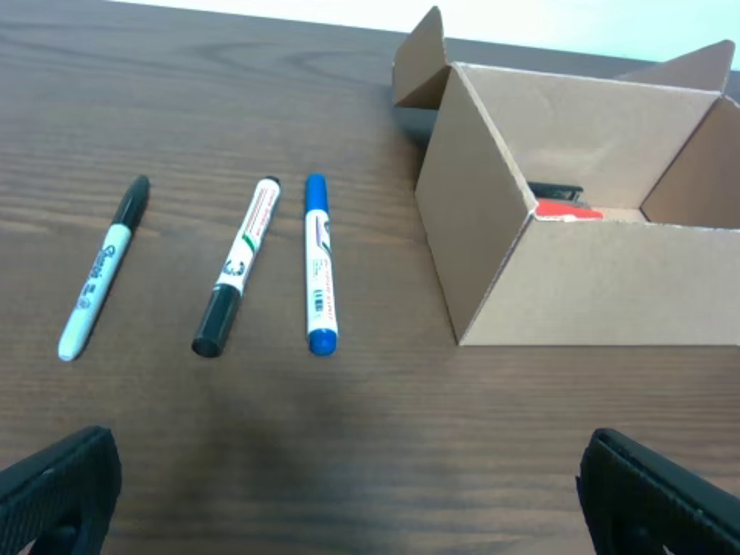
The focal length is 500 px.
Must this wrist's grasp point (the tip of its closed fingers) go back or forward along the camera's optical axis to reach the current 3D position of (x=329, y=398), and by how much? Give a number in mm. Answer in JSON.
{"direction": "forward", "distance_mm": 153}

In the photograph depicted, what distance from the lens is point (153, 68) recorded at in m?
0.429

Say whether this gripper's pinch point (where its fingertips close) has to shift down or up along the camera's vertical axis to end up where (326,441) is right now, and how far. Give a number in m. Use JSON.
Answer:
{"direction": "down", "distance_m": 0.043}

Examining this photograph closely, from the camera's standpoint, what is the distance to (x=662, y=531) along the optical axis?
0.074 m

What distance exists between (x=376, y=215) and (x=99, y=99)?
0.793 feet

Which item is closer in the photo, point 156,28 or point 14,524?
point 14,524

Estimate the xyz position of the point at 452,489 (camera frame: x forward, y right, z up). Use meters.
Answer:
(0.229, 0.037, -0.096)

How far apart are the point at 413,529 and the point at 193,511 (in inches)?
3.66

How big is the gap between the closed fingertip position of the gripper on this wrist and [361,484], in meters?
0.140

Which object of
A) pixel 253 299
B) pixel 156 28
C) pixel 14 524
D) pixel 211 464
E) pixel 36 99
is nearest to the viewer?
pixel 14 524

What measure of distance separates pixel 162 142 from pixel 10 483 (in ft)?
1.106

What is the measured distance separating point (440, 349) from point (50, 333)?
0.667 feet

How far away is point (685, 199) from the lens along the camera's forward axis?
0.371 metres

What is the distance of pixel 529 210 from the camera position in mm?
215

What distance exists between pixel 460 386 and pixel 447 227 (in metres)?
0.094

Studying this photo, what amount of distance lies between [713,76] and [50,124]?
463mm

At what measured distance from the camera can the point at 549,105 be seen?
328 mm

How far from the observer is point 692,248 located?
237mm

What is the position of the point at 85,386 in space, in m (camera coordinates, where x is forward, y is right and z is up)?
(0.228, -0.134, -0.051)

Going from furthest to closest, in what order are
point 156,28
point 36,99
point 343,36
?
1. point 343,36
2. point 156,28
3. point 36,99

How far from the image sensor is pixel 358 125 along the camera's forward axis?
16.64 inches

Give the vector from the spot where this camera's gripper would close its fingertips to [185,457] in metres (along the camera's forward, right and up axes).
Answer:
(0.121, -0.076, -0.045)

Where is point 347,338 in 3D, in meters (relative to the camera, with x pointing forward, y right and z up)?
(0.274, -0.013, -0.033)

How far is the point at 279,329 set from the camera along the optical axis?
0.270 metres

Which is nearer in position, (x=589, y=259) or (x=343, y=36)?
(x=589, y=259)

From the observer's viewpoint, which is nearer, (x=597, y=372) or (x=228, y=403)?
(x=228, y=403)

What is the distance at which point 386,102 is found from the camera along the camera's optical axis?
17.99 inches
